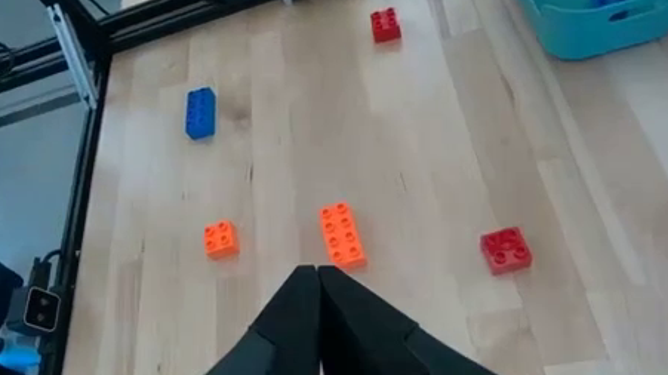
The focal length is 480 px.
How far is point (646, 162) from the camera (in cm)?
42.0
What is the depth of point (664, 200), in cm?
40.1
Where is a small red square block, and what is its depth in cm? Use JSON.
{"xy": [504, 246], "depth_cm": 41.1}
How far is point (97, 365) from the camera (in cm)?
51.6
